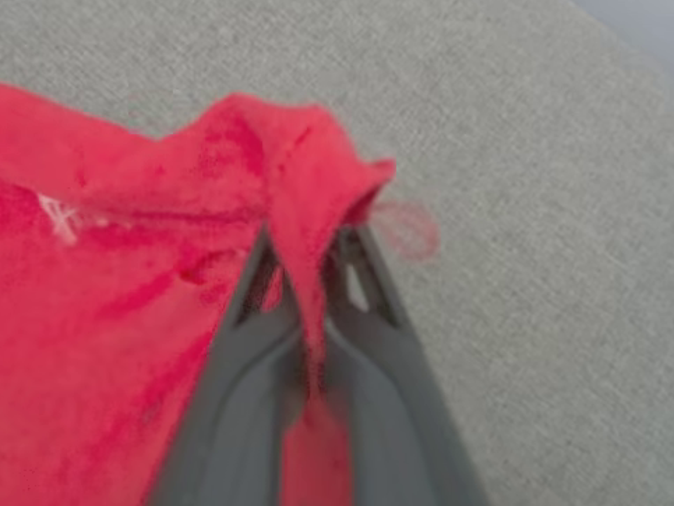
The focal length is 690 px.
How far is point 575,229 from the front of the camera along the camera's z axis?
285mm

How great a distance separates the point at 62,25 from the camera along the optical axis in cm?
25.8

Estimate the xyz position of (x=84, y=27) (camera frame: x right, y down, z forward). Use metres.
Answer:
(-0.100, -0.090, 0.259)

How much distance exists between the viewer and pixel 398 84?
0.284 metres

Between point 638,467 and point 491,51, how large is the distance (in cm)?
17.8

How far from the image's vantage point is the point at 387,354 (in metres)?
0.077

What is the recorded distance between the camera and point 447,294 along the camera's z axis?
0.865 feet

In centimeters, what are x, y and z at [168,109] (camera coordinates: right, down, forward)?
(-6.5, -5.5, 25.7)

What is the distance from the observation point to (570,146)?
297 mm

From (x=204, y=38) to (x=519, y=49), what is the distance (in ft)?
0.467

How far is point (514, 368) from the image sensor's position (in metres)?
0.263

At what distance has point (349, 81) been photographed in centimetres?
27.9

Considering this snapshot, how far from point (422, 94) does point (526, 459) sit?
0.479ft

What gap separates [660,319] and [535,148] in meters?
0.084

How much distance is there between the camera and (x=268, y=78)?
271 mm

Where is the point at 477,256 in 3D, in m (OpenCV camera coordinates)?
(0.054, 0.000, 0.271)
